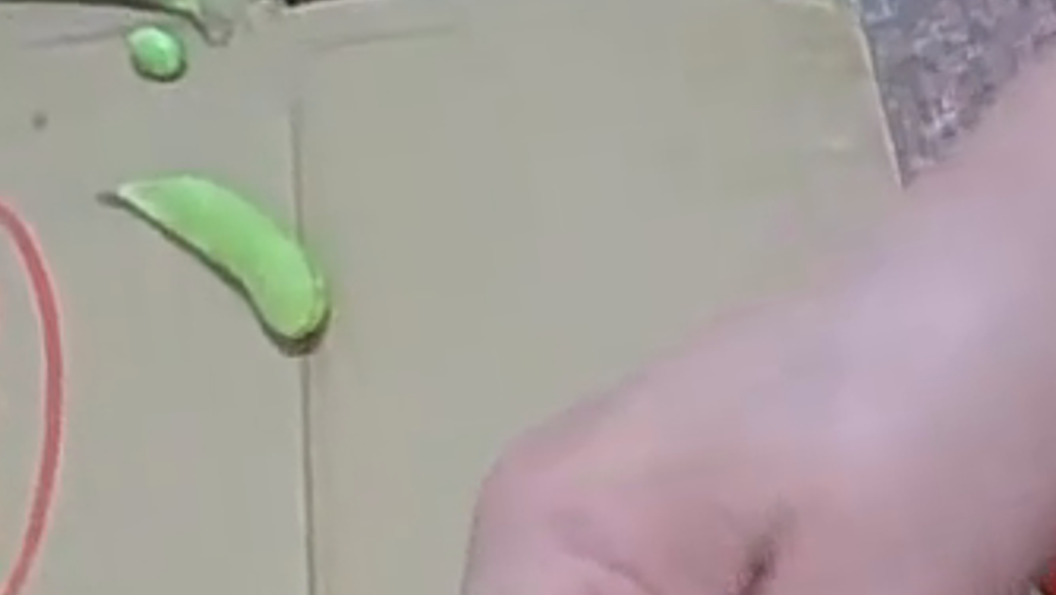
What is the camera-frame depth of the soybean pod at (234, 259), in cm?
33.1
